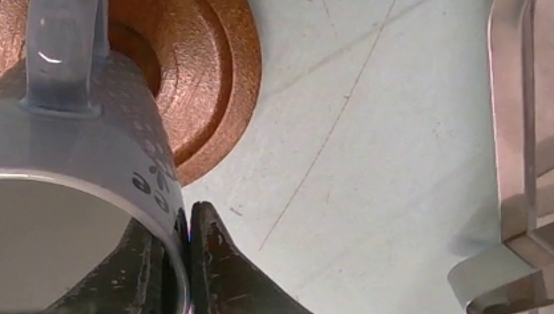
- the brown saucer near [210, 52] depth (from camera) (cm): 19.1
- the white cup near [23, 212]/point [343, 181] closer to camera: white cup near [23, 212]
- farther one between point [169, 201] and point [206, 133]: point [206, 133]
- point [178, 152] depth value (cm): 21.2
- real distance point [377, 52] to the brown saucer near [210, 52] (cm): 6.1
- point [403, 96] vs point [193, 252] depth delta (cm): 10.8
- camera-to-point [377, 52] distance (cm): 21.1
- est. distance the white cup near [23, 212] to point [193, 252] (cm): 6.1
